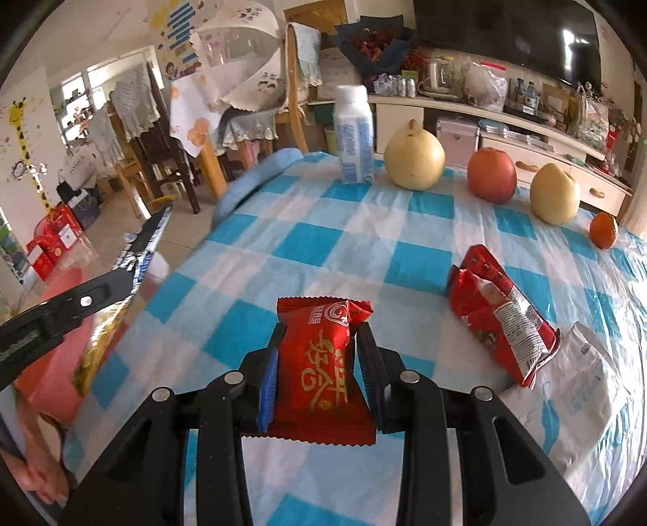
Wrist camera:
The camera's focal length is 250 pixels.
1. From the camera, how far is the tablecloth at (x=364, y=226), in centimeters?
roughly 25.5 centimeters
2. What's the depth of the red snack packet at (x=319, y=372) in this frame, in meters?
roughly 0.088 meters
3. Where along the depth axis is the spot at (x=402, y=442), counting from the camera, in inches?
roughly 4.4 inches
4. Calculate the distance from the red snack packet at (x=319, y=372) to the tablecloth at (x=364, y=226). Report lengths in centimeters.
roughly 19.1 centimeters
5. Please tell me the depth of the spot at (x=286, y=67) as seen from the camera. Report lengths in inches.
roughly 35.7 inches
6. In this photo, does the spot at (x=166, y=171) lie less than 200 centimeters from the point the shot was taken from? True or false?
true
